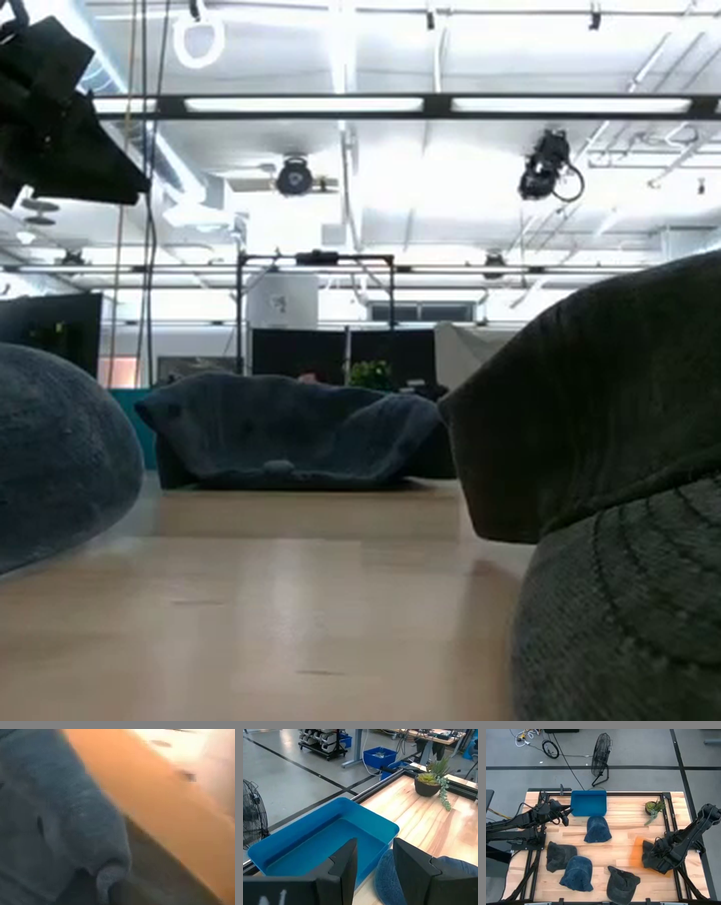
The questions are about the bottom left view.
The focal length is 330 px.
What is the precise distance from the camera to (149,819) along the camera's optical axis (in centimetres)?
16.9

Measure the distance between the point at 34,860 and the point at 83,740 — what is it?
66 mm

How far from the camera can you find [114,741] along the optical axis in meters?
0.17

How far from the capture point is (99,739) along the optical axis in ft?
0.54

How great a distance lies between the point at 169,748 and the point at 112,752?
0.03m

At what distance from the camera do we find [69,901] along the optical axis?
76 mm

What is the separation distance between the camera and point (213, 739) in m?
0.18

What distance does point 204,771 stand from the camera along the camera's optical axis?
0.18 metres

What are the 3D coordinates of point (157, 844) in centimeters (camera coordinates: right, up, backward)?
(1.9, -1.4, -16.9)

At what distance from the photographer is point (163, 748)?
172 millimetres

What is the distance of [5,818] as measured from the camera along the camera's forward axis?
0.14 meters

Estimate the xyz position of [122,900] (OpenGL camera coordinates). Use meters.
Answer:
(0.001, -0.021, -0.080)

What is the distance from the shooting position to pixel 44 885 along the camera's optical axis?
0.14 m

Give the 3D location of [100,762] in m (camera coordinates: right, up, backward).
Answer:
(-0.009, 0.028, -0.165)
